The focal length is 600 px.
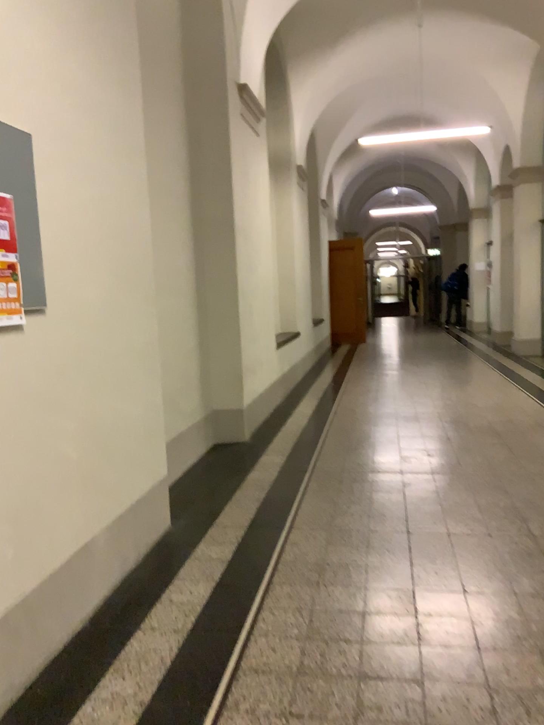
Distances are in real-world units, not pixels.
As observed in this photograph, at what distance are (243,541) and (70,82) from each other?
2.22m

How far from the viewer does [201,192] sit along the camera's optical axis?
4.82 m

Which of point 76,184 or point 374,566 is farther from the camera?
point 374,566

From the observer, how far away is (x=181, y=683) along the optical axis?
1.97 metres

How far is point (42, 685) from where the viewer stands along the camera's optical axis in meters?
1.98

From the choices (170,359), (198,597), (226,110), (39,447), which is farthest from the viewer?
(226,110)

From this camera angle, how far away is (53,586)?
6.98ft

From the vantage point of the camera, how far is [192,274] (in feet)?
15.8

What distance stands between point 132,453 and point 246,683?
3.93ft

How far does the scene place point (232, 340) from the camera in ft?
16.3

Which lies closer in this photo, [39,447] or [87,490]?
[39,447]

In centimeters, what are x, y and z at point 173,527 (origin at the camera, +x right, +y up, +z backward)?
(-54, -90, -329)

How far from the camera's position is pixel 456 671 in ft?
6.49

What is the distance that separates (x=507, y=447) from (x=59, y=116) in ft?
12.5

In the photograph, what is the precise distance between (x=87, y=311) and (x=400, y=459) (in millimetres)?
2701

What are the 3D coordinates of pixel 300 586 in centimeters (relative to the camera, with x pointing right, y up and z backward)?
(12, -96, -258)

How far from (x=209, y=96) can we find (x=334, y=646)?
4.13 meters

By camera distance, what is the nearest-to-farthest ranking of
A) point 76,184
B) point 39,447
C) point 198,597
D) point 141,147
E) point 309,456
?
1. point 39,447
2. point 76,184
3. point 198,597
4. point 141,147
5. point 309,456

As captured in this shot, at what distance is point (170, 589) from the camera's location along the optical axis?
8.52ft

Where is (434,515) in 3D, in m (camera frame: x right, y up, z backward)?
(0.88, -0.84, -3.30)

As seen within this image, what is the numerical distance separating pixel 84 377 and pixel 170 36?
279 cm

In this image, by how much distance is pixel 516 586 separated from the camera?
2.53 meters

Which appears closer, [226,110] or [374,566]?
[374,566]
